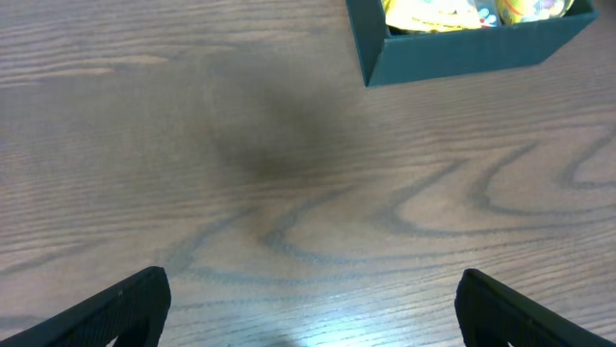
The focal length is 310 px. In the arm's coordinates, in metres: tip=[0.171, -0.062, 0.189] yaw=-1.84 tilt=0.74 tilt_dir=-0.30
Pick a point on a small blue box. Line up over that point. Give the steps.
Small blue box: at (400, 58)
Going straight down, the gripper lands at: (301, 271)
Offset right in the image: about 0.088 m
Offset up in the image: about 0.191 m
Image right, in the arm's axes = (cos(yaw), sin(yaw)) = (cos(-1.84), sin(-1.84)) = (-0.266, -0.964)
Image up, in the arm's axes = (-sin(yaw), cos(yaw)) = (0.964, -0.266)
Move = offset right * image right + offset up * image up = 0.088 * (-0.266, -0.964) + 0.191 * (0.964, -0.266) = (0.161, -0.136) m
New position = tip + move = (0.171, -0.062) + (0.161, -0.136) = (0.332, -0.198) m
Distance to move = sqrt(0.161^2 + (-0.136)^2) = 0.211 m
Lined up before moving (within 0.02 m)? 0.211 >= 0.02, so no
